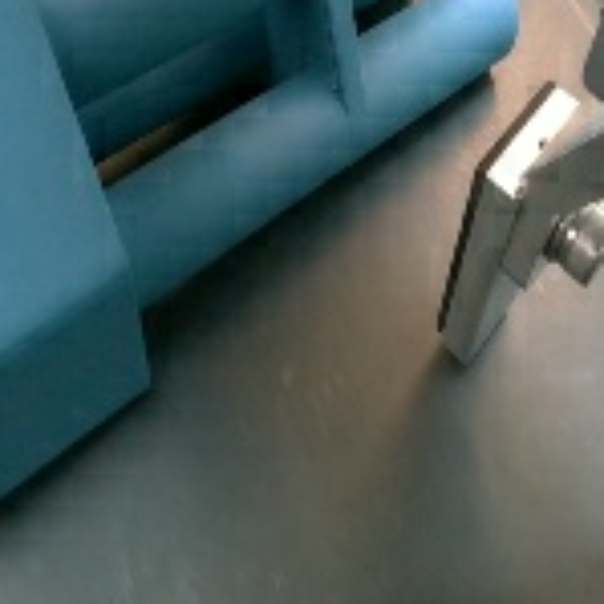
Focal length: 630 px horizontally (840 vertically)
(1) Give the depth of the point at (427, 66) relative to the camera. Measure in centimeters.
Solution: approximately 14.8 centimeters
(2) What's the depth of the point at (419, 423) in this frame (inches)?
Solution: approximately 5.0 inches
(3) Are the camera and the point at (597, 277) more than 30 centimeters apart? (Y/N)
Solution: N
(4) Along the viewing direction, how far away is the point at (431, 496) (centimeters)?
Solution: approximately 12.1 centimeters
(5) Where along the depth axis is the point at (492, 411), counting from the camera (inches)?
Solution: approximately 5.0 inches
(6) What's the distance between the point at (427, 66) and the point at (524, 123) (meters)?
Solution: approximately 0.036 meters
